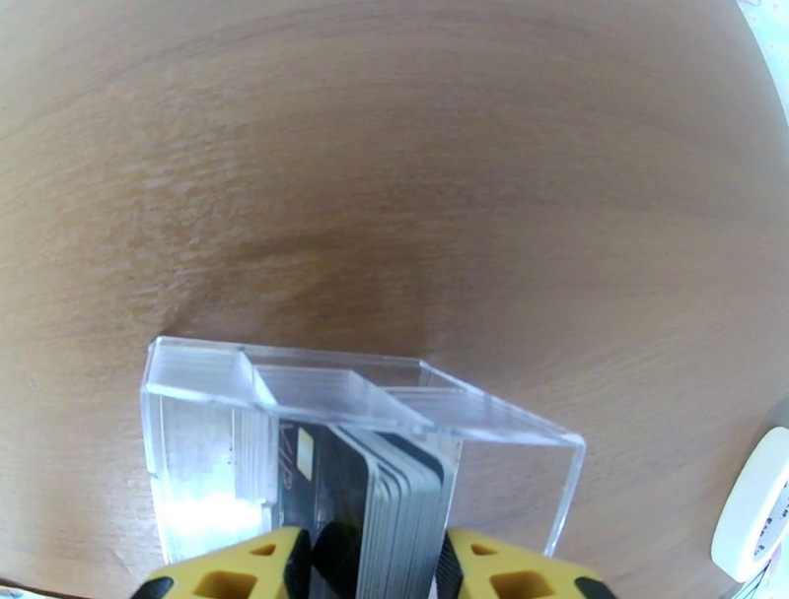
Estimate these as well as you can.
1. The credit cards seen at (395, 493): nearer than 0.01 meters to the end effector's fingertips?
no
